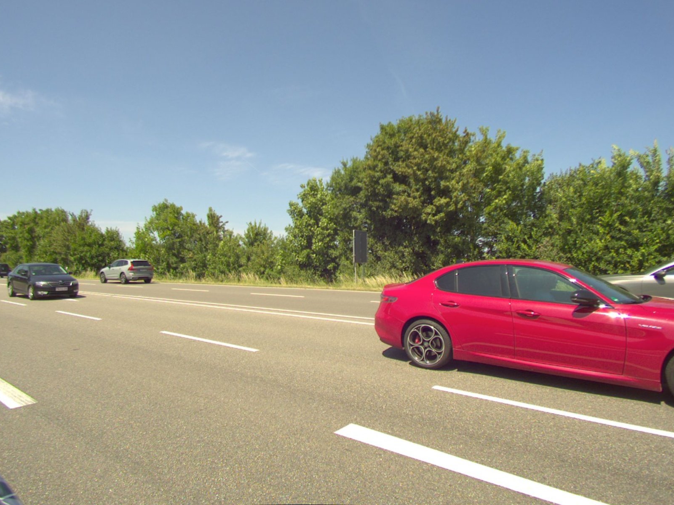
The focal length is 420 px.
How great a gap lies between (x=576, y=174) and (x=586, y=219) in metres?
2.35

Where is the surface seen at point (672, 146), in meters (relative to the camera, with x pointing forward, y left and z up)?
(17.22, -12.92, 3.98)

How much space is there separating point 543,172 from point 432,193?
4749 mm

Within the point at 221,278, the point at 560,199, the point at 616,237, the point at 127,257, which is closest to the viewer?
the point at 616,237

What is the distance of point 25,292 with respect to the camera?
1607cm

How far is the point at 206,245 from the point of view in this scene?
3421 cm

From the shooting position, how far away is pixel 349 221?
84.2ft

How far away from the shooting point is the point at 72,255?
4440cm

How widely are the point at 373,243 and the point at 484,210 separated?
6103 millimetres

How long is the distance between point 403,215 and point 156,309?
13311mm

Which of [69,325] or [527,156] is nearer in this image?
[69,325]

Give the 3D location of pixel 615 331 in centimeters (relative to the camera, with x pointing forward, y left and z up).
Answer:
(477, -299, -83)

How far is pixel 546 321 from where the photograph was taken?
16.1 ft

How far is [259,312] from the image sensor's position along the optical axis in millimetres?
11741

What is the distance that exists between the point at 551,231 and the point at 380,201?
8.23 metres

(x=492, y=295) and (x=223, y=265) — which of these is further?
(x=223, y=265)

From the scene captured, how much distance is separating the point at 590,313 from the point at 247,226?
102 feet

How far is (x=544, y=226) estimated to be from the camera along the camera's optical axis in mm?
19433

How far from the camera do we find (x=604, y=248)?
17.5 meters

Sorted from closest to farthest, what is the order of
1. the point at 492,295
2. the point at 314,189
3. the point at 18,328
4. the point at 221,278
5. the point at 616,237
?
the point at 492,295 < the point at 18,328 < the point at 616,237 < the point at 314,189 < the point at 221,278

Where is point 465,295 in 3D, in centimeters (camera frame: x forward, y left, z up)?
(545, -162, -52)

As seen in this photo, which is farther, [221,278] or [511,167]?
[221,278]

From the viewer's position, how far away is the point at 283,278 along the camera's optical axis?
89.0ft
